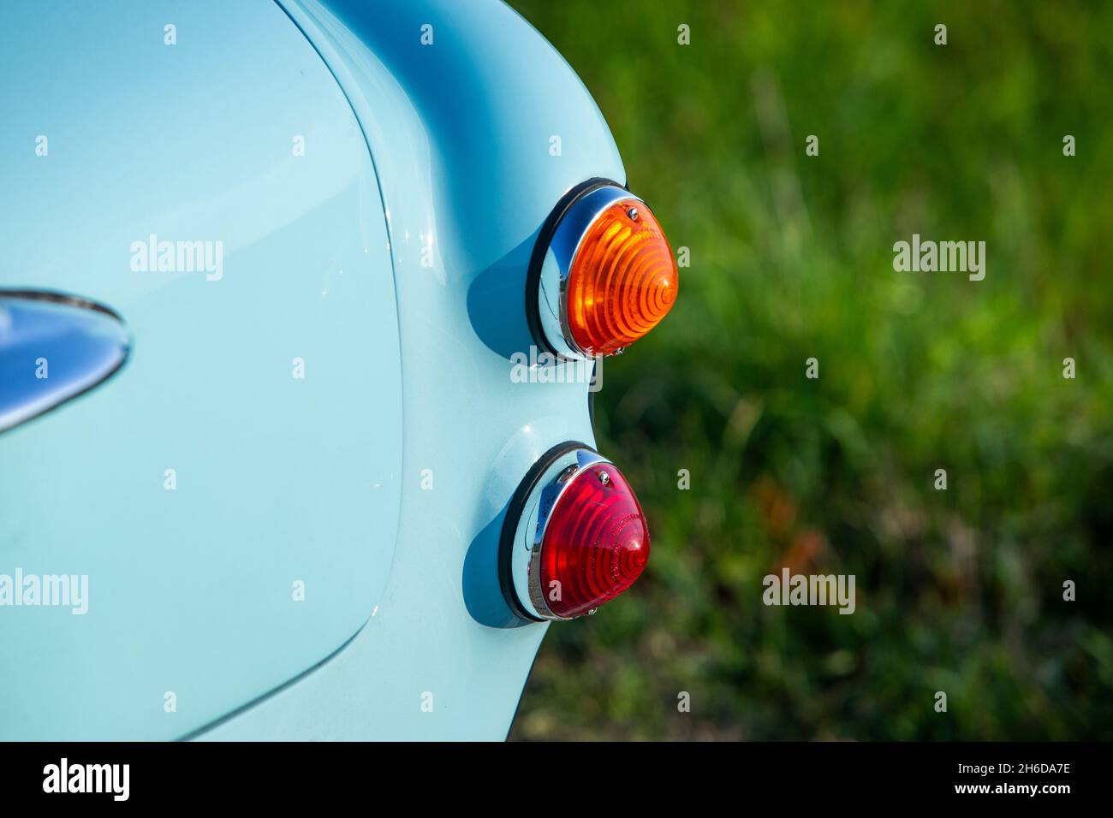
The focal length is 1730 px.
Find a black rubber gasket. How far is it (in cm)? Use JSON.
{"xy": [516, 518], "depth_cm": 75.9}
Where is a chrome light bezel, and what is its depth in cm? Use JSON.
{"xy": [562, 262], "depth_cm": 74.6}
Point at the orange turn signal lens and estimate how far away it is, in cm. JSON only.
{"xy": [620, 280], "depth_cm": 76.0}
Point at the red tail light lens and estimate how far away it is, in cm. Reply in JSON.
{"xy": [571, 536], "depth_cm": 76.5}
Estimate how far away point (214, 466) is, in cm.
65.7
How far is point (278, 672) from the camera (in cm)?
68.5
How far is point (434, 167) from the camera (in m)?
0.746
